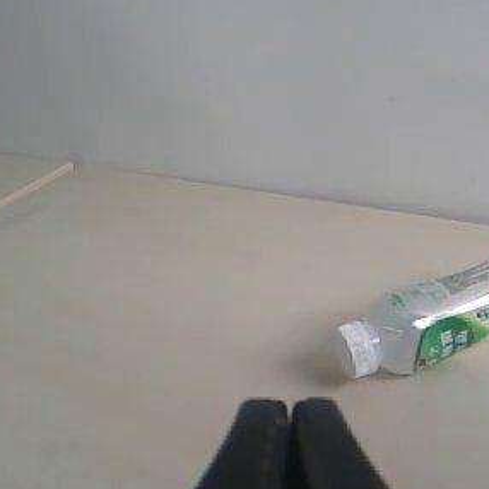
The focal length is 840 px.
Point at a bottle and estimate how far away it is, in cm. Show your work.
Location: (430, 320)
Edge pixels: (435, 281), (460, 350)
Span in pixels = √((460 − 435)² + (350 − 281)²) = 73 px
Physical span ≈ 5.4 cm
Distance from the camera = focal length × physical span ÷ span in pixels = 840 × 5.4 ÷ 73 = 62.1 cm
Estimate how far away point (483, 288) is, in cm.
63.4
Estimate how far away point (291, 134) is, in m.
0.931
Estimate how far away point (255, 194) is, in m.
0.992
